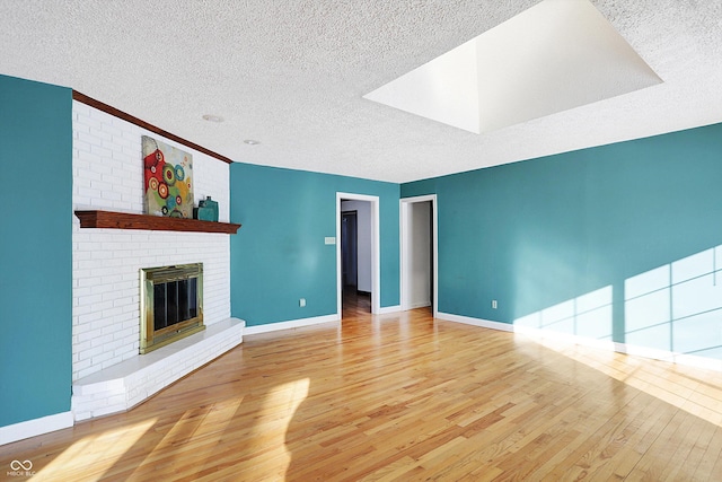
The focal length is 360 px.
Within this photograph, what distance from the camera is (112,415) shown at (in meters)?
2.73

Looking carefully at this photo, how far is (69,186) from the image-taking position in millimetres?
2662

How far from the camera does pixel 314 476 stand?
200 cm

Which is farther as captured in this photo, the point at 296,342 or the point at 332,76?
the point at 296,342

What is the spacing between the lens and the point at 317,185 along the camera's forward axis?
230 inches

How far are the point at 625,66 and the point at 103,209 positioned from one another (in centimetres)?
431

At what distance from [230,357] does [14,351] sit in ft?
6.60

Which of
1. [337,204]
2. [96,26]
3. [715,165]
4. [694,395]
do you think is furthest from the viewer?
[337,204]

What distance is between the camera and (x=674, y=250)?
387 cm

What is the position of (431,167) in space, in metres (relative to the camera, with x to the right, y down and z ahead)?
(1.08, -1.12, 5.54)

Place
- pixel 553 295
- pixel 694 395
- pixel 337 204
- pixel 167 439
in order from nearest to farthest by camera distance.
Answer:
pixel 167 439, pixel 694 395, pixel 553 295, pixel 337 204

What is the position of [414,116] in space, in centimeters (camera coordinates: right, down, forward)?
(49, -114, 331)

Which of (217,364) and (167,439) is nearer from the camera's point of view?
(167,439)

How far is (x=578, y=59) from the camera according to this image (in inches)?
119

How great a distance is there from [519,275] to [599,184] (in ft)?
5.13

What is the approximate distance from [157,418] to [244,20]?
276 cm

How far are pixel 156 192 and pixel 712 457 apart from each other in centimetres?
474

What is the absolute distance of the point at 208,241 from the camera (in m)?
4.53

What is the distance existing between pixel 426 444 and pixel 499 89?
10.6 feet

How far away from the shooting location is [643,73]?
8.73 ft

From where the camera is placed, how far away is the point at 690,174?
3.77 metres

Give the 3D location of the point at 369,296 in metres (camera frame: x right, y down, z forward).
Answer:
(0.20, 1.32, 8.64)

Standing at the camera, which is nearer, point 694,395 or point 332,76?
point 332,76
